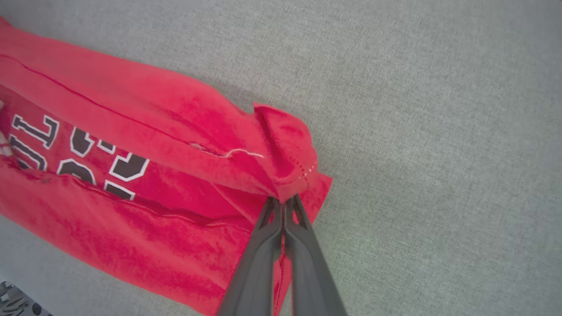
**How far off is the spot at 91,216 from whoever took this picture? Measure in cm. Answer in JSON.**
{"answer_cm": 16.4}

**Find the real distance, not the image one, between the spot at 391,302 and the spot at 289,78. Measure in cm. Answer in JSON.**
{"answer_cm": 18.9}

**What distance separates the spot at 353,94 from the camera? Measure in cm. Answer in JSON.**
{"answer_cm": 17.4}

